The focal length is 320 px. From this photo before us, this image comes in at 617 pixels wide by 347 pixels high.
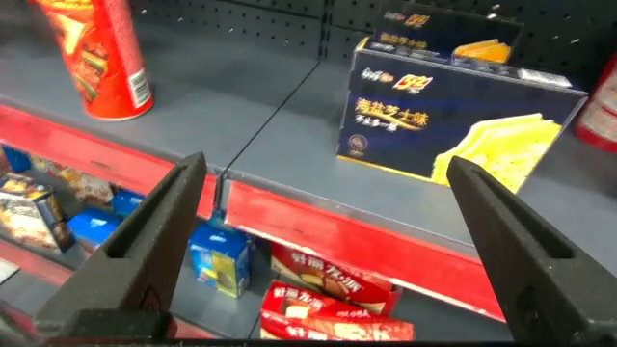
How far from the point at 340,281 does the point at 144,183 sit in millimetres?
411

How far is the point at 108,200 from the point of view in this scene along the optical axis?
70.7 centimetres

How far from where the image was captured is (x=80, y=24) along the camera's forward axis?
0.261 meters

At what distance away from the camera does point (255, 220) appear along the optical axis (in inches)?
10.91

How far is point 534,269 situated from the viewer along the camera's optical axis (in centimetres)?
7.4

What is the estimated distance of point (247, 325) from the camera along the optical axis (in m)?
0.585

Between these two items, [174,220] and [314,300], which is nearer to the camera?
[174,220]

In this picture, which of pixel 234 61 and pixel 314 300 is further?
pixel 314 300

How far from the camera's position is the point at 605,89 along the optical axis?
356 mm

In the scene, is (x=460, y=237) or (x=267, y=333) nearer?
(x=460, y=237)

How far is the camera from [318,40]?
48.1cm

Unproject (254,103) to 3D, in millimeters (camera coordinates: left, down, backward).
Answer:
(63, -83, -377)

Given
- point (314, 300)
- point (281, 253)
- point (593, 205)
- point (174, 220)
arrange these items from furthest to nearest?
point (281, 253) → point (314, 300) → point (593, 205) → point (174, 220)

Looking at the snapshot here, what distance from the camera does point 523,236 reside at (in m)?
0.081

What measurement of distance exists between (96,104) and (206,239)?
328 millimetres

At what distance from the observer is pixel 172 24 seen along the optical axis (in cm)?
53.4

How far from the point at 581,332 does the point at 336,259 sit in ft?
0.696

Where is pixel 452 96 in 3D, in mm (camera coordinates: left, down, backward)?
(-118, -62, -254)

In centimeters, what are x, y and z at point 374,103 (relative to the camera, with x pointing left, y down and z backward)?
(-5.9, -6.1, -27.6)

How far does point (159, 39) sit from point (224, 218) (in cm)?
35.8

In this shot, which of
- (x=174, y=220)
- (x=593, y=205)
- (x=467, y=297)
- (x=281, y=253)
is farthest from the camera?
(x=281, y=253)

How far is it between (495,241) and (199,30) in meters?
0.556

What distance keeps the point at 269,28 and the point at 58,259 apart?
2.113 feet
